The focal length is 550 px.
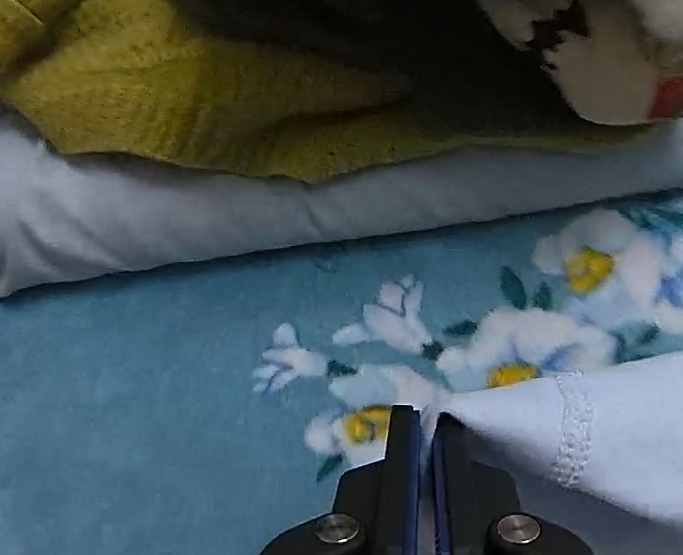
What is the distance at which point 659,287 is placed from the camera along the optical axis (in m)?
0.254

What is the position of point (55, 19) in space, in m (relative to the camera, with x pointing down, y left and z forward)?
(-0.129, 0.151, 0.228)

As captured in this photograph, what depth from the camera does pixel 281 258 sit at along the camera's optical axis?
0.912 feet

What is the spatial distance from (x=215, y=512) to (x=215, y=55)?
0.201 metres

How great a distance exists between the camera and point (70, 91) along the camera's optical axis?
233mm

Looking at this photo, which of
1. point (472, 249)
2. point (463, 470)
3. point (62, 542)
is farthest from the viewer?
point (472, 249)

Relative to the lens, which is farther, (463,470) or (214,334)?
(214,334)

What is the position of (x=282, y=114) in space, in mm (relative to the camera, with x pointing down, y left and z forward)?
(-72, 27, 235)

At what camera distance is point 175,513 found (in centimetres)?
21.5

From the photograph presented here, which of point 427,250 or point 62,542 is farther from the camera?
point 427,250

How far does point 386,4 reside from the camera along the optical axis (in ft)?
0.700

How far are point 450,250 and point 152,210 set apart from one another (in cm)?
15.1

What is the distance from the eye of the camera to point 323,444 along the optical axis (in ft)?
0.759

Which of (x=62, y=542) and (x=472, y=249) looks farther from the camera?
(x=472, y=249)

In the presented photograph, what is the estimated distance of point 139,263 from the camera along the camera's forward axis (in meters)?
0.262

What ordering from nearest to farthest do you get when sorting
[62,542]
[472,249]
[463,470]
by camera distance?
[463,470], [62,542], [472,249]

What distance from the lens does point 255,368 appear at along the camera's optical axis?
249mm

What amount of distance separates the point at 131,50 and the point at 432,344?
0.667 ft

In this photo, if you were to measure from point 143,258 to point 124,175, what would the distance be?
0.139ft

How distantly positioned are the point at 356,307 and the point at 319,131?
8.6 cm

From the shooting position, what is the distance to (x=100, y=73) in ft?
0.761

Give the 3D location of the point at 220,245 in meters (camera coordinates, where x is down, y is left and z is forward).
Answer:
(-0.015, 0.059, 0.261)

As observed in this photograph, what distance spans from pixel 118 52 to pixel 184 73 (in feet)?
0.132
